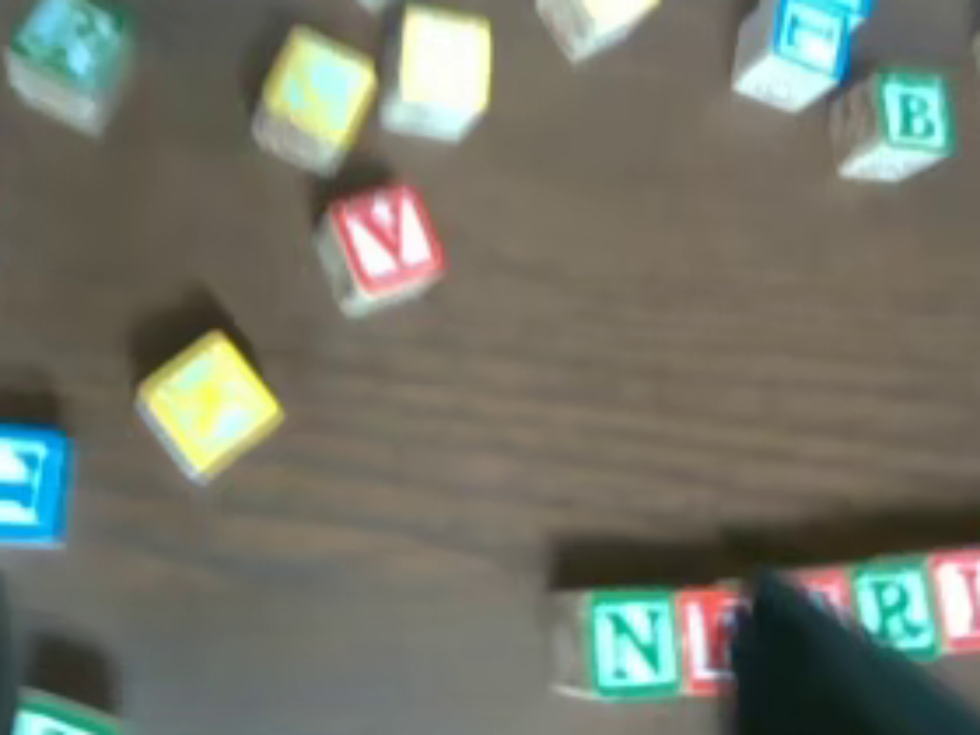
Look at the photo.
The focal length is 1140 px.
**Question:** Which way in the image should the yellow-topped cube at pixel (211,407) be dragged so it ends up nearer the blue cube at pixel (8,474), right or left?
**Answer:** left

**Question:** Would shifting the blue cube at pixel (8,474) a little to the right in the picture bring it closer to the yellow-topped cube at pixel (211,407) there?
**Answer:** yes

